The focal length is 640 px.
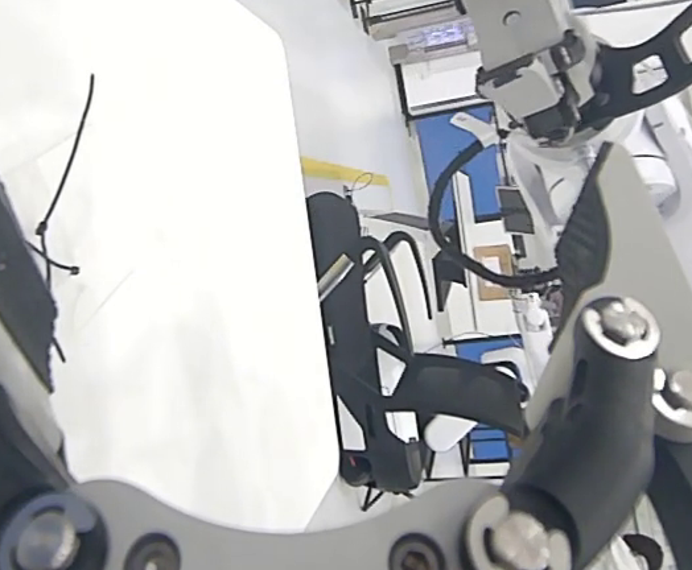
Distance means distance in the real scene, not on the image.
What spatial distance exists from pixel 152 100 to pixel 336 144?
3.273m

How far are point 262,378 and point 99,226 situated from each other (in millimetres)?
292

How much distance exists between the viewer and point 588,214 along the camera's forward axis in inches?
4.24

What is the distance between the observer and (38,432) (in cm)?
8.0

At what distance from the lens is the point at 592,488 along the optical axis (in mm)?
76

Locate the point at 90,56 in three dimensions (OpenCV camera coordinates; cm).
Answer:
(-17.8, -15.6, 40.6)

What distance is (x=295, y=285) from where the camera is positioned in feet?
2.592

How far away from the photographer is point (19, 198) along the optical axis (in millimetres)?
337

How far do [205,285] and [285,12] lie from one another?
9.268 ft

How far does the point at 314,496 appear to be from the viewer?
2.533 feet

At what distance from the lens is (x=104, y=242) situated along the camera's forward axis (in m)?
0.415

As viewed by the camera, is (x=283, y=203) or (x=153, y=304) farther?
(x=283, y=203)

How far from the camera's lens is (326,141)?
3529 millimetres

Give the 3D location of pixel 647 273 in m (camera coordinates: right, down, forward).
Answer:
(0.043, -0.002, 0.097)

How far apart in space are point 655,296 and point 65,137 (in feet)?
1.210

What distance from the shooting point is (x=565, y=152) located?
1.171ft

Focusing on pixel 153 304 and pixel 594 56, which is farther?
pixel 153 304

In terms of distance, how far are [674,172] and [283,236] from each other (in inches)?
18.32

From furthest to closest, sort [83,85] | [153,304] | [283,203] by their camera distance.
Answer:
[283,203] > [153,304] > [83,85]

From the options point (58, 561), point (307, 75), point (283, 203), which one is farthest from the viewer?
point (307, 75)

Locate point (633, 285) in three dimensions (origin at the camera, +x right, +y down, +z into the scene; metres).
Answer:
(0.040, 0.000, 0.095)

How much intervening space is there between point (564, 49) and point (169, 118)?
0.345 meters

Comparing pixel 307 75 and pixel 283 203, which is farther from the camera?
pixel 307 75
